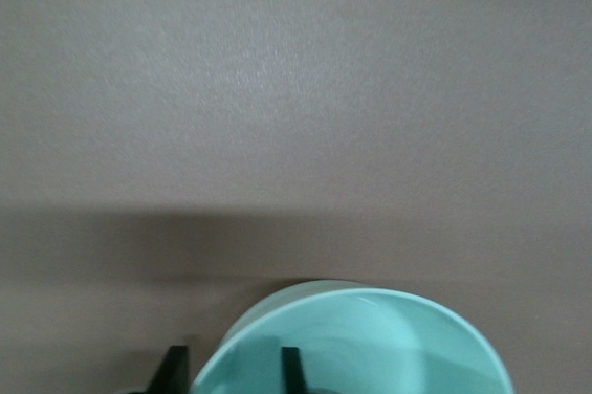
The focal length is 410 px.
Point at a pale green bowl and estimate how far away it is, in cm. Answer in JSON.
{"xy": [376, 347], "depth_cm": 16.3}
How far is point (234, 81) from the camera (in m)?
0.15
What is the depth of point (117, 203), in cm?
15.1
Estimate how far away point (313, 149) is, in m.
0.15
